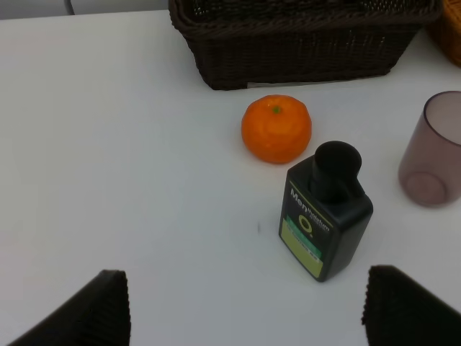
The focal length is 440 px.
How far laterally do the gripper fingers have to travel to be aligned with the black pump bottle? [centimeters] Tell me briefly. Maybe 6.5 centimetres right.
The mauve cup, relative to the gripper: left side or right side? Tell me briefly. Going by the photo, right.
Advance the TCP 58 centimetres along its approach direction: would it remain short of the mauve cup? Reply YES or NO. NO.
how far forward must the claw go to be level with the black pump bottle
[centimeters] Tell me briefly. It's 17.9 centimetres.
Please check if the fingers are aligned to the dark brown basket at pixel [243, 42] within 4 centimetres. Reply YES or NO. YES.
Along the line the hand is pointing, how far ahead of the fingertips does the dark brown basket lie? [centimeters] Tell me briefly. About 38.8 centimetres.
